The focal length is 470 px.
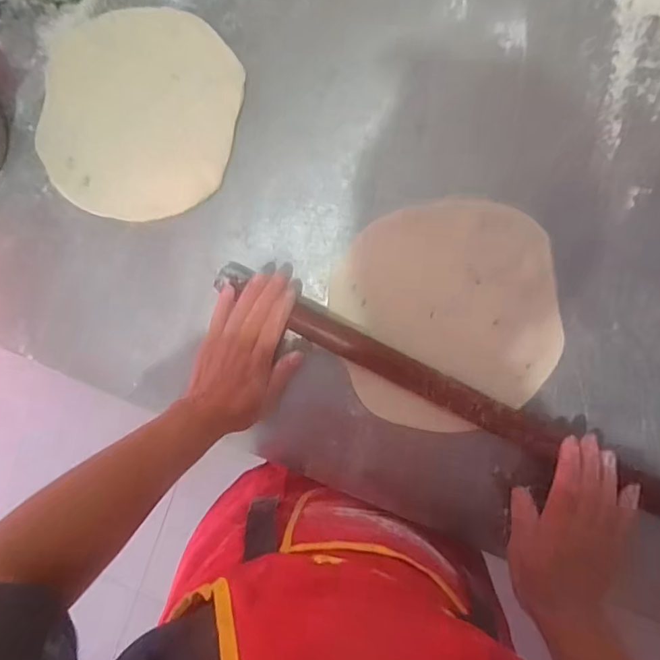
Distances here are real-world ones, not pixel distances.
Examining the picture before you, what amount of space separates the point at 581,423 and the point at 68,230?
556 millimetres

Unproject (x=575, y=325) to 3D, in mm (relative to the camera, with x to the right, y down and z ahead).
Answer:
(228, -5, 468)

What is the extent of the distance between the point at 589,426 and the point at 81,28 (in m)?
0.647

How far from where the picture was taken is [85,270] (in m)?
0.487

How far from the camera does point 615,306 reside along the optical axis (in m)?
0.467

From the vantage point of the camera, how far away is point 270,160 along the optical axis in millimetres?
470

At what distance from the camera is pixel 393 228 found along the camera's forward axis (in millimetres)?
463

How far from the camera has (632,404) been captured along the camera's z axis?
0.476 m

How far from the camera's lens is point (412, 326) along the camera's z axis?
1.558 feet

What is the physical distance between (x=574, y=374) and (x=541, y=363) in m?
0.033

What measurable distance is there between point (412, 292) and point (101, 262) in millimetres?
326

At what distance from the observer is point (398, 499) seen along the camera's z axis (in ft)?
1.668

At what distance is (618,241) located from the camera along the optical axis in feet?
1.502

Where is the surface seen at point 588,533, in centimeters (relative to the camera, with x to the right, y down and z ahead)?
(21.8, 17.3, 42.8)

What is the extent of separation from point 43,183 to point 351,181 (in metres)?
0.333

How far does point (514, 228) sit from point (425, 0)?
0.752 feet

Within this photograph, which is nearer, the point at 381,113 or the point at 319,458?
the point at 381,113

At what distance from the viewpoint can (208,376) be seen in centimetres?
44.3

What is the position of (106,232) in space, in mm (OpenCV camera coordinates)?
(-239, -105, 484)
